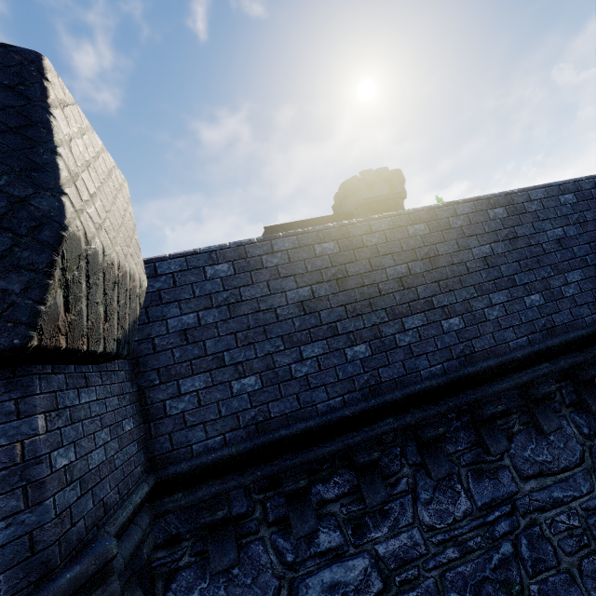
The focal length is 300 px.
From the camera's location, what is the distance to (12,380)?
5.79ft

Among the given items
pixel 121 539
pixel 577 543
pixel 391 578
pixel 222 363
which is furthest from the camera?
pixel 577 543

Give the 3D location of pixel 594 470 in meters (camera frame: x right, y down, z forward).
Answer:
(4.69, 2.73, 4.71)

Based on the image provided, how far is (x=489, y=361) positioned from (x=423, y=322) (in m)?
1.08

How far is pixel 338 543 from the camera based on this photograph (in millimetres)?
3887

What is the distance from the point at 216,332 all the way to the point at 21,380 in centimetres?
204

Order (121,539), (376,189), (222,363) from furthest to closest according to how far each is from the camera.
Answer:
(376,189)
(222,363)
(121,539)

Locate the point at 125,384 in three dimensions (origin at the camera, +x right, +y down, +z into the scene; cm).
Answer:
(-183, 91, 315)

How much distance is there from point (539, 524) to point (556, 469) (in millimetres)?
841

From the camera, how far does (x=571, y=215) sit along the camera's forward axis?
5133 mm

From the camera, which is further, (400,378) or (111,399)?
(400,378)

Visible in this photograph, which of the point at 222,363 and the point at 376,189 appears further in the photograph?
the point at 376,189

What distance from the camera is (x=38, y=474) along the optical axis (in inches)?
67.9

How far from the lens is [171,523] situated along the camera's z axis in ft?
11.9

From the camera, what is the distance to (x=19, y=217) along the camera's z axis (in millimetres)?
1563

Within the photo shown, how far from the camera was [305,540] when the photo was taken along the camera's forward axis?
3.83 m

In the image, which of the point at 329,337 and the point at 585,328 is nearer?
the point at 329,337

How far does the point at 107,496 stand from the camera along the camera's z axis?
7.65 feet

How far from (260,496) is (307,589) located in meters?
1.23

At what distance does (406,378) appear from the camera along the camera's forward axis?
4.00 metres

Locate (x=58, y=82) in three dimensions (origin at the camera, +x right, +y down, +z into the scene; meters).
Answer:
(-1.55, -1.39, 1.92)

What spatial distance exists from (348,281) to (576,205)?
4.51 meters

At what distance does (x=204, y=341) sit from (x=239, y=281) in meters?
0.88
